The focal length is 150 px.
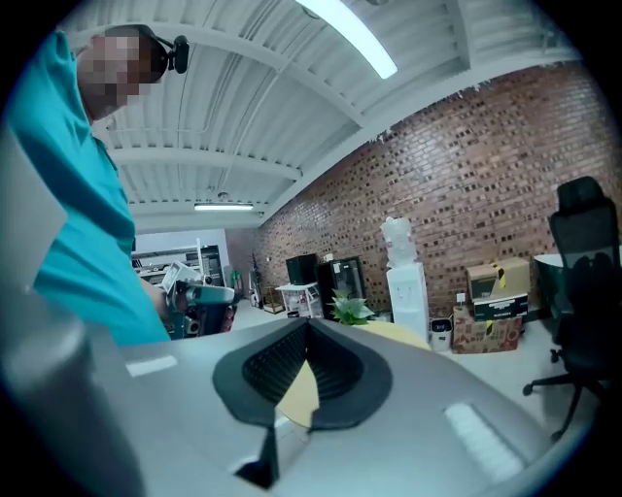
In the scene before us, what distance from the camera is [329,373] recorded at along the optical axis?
76 mm

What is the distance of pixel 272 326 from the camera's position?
9.0 centimetres

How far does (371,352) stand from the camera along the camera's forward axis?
61mm

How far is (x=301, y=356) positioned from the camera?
94mm

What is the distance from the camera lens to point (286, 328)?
89mm

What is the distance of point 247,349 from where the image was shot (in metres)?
0.06

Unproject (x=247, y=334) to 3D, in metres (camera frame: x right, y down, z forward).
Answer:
(-0.036, 0.058, 0.075)

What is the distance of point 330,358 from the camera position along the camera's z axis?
3.02 inches

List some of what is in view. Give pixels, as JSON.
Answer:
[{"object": "table", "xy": [394, 333]}]

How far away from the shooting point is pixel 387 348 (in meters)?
0.06

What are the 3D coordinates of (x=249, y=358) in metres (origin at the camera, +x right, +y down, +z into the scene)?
(-0.028, 0.059, 0.056)
